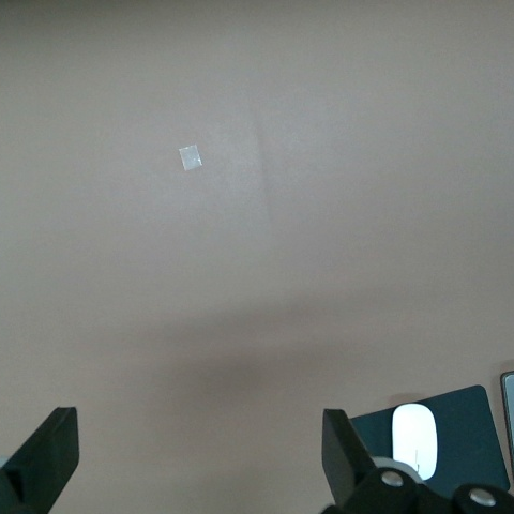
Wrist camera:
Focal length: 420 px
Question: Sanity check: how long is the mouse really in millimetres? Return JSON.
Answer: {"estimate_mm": 92}

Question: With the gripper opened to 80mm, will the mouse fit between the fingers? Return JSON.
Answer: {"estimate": true}

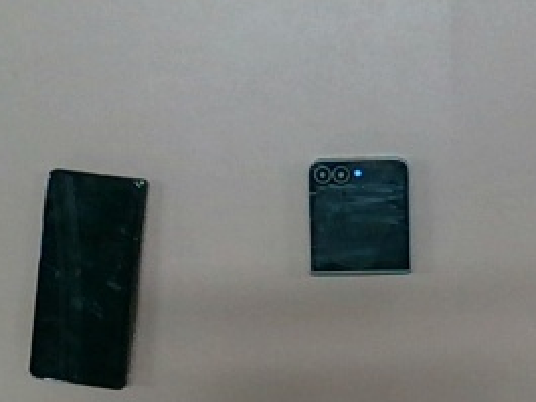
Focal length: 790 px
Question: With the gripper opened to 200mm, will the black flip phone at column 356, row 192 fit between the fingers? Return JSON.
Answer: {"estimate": true}

